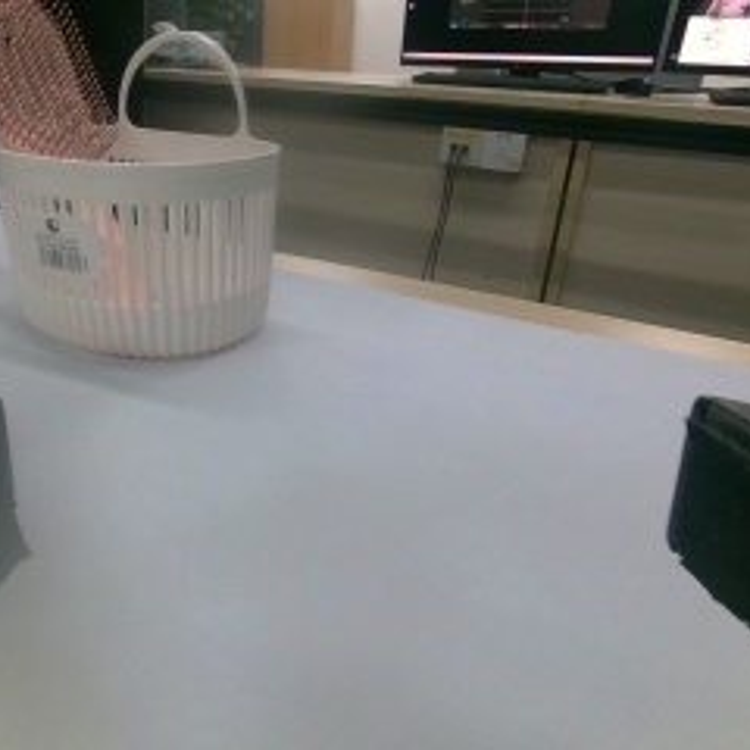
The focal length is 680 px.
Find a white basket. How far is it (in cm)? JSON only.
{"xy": [135, 226], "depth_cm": 31.8}
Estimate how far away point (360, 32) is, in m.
3.26
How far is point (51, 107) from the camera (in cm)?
39.3
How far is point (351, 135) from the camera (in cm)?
153.3
